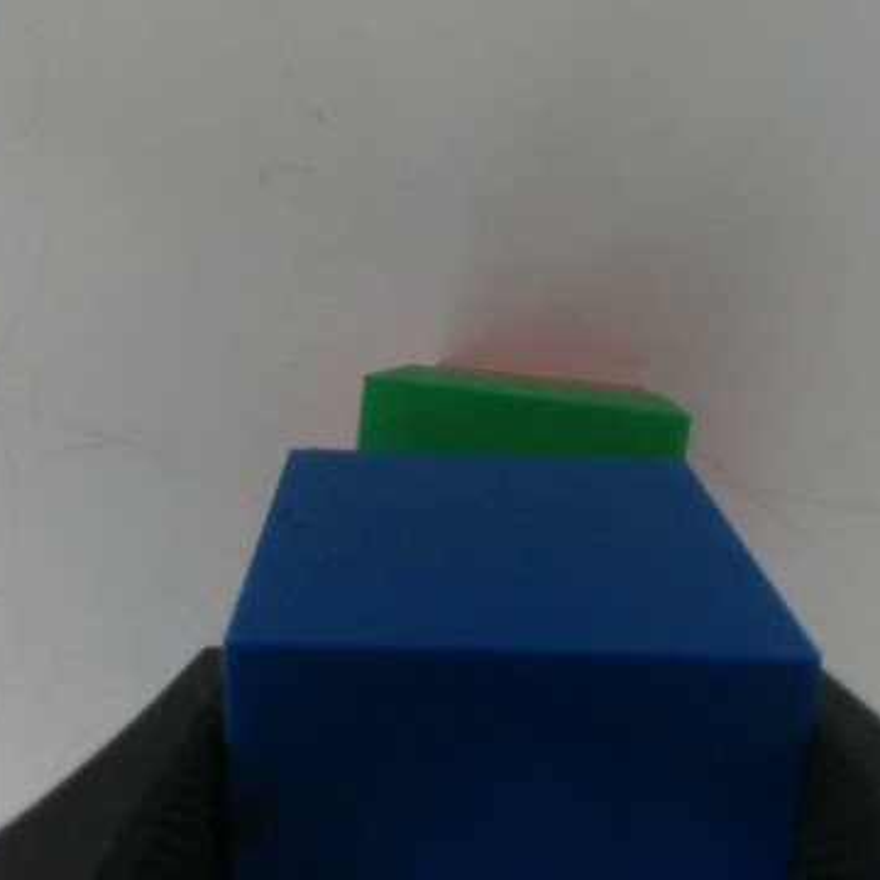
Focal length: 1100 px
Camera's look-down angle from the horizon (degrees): 85
